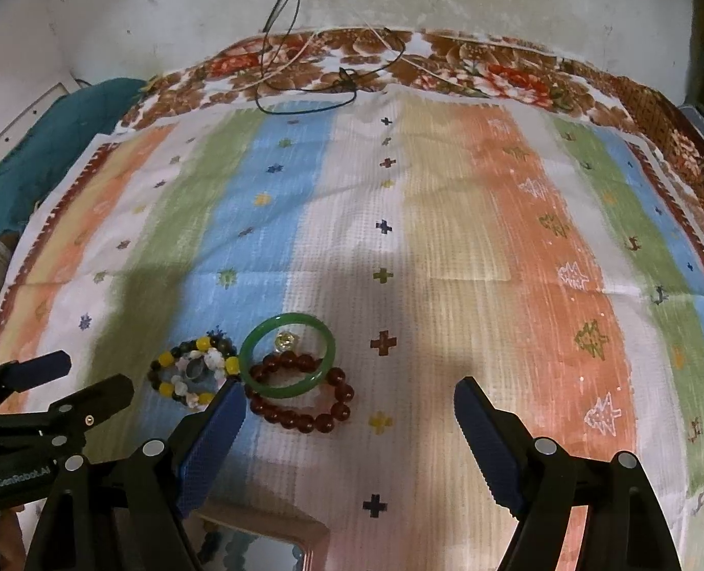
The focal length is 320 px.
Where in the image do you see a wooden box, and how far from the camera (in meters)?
(264, 563), 0.139 meters

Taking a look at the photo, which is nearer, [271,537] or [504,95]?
[271,537]

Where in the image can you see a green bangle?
(289,355)

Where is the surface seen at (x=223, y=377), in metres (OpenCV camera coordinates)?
(-0.098, 0.069, 0.218)

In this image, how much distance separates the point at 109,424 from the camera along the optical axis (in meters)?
0.194

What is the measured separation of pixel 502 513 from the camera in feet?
0.484

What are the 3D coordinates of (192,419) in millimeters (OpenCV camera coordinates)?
(-50, 41, 83)

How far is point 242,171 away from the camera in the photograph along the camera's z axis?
37.5 cm

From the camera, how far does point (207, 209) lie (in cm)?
33.8

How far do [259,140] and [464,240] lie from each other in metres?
0.328

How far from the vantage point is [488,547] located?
13.4cm

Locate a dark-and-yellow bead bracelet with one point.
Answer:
(192,372)

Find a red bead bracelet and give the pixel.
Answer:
(304, 397)

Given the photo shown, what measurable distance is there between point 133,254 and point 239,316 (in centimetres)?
18.8

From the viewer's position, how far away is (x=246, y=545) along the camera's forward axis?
14.5 cm

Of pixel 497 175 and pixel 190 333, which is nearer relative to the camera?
pixel 190 333

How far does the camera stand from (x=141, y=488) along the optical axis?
0.166ft

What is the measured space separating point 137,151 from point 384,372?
0.613 meters

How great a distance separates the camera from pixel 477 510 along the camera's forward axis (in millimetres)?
151

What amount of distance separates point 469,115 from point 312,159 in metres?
0.274

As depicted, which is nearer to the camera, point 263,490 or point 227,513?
point 227,513
